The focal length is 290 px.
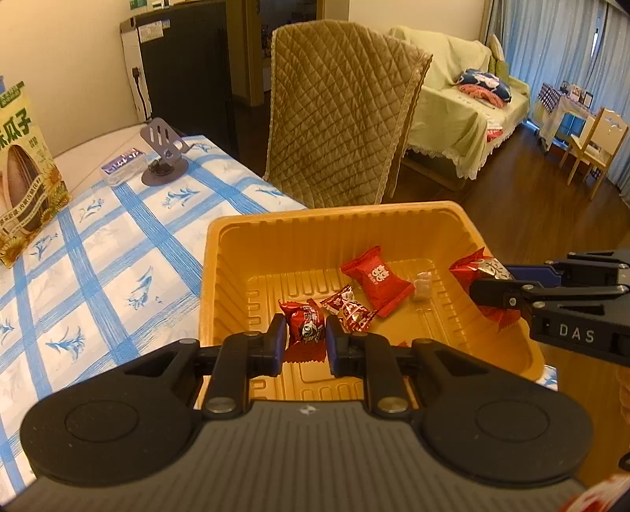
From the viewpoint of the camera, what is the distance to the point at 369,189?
0.751 metres

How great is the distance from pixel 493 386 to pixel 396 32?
6.327ft

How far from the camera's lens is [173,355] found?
0.084 m

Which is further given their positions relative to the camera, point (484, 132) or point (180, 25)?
point (484, 132)

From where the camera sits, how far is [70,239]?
0.340 meters

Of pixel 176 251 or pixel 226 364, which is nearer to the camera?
pixel 226 364

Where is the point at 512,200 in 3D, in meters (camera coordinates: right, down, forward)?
(1.480, -0.351, 1.721)

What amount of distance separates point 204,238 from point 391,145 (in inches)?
19.92

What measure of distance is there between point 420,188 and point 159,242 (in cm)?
164.5

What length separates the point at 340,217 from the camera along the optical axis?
0.939ft

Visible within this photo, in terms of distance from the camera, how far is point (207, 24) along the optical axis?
662mm

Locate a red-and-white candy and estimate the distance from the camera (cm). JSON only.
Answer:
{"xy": [351, 311], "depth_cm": 26.7}

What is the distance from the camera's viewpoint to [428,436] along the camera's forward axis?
47 mm

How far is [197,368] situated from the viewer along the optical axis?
87 mm

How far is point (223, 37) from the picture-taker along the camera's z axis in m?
0.728

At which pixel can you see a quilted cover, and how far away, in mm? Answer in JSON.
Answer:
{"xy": [339, 110], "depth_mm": 684}

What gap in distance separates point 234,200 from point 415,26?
2.264 metres

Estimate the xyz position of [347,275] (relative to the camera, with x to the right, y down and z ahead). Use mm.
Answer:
(41, 27, 300)

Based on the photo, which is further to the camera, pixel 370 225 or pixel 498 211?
pixel 498 211

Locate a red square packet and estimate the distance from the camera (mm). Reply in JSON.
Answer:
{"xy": [376, 282], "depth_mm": 280}

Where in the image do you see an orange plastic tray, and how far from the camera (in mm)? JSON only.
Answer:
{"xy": [335, 213], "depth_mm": 285}

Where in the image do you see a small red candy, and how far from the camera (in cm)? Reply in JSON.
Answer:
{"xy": [304, 321], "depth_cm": 14.4}
